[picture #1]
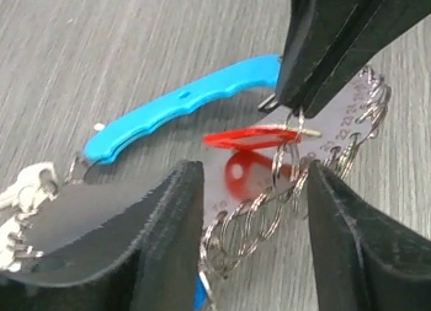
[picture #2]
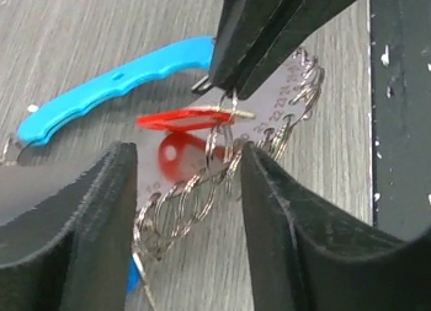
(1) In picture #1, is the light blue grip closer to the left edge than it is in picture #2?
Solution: no
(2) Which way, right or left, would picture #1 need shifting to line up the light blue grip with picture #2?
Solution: left
